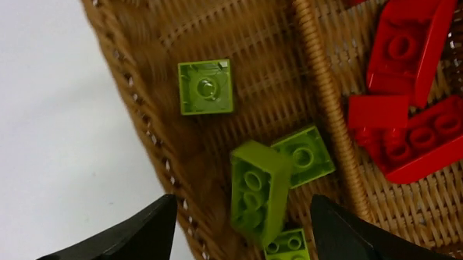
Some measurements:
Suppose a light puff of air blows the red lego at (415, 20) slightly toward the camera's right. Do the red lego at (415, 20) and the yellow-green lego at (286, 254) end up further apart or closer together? further apart
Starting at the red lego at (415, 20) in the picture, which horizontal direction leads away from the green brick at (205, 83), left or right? right
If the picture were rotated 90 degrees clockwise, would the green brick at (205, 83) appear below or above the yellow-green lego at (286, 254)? above
